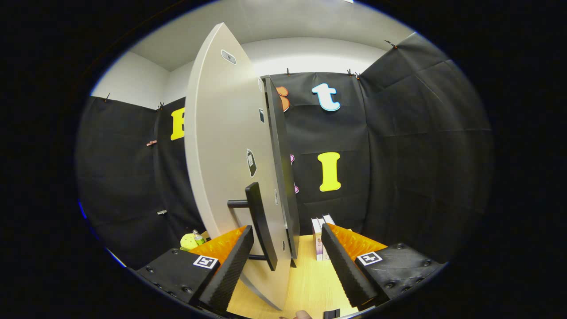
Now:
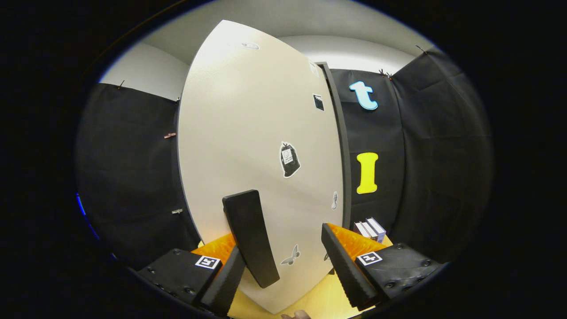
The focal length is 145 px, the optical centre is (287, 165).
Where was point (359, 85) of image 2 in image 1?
[322, 87]
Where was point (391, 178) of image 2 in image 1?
[356, 176]
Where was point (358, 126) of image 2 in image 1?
[320, 127]
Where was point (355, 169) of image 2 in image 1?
[315, 168]
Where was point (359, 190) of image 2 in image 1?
[321, 188]
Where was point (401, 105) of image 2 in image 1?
[367, 104]
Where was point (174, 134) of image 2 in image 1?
[155, 141]
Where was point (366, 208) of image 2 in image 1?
[330, 205]
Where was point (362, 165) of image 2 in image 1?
[323, 164]
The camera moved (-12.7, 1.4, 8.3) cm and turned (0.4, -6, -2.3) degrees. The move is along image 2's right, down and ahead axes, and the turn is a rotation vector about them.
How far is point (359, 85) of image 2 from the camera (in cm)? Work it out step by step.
In image 1: (322, 87)
Lens distortion: too large to triangulate
Estimated depth ≈ 76.7 cm
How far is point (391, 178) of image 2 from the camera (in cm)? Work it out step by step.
In image 1: (356, 176)
Lens distortion: too large to triangulate
Estimated depth ≈ 77.0 cm
